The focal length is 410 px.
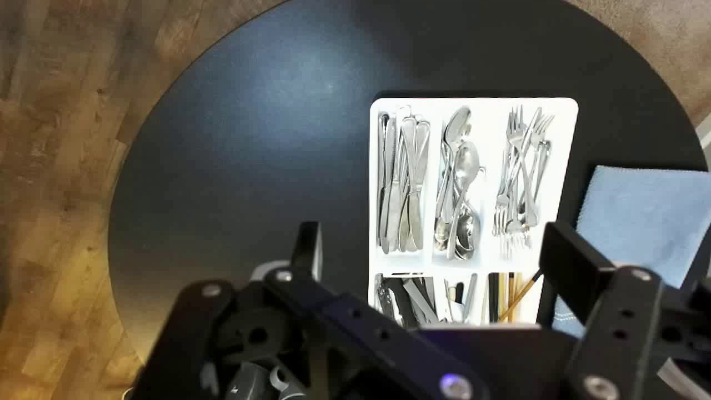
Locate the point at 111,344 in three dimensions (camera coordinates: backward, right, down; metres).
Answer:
(-1.713, -1.032, 0.601)

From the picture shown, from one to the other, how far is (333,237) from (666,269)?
0.569m

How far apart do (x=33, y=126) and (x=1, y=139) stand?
129mm

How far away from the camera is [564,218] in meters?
0.676

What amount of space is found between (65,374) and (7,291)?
0.441 meters

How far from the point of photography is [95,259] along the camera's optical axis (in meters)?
1.554

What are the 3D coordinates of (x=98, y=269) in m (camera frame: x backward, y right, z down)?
(-1.571, -0.998, 0.262)

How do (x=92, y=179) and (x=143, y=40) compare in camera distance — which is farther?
(x=92, y=179)

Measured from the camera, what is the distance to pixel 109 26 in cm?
124.9

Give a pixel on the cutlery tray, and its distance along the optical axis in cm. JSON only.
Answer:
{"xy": [489, 131], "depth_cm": 60.7}

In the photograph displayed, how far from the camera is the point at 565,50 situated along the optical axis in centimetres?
58.0

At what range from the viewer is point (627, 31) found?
0.700 m

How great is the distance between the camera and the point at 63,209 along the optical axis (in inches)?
58.09

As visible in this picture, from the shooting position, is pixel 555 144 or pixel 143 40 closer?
pixel 555 144

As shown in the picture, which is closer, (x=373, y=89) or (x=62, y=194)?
(x=373, y=89)

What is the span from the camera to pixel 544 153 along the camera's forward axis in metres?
0.626

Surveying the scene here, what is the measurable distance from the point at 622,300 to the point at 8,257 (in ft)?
6.597

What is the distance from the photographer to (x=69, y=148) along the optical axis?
4.570 feet
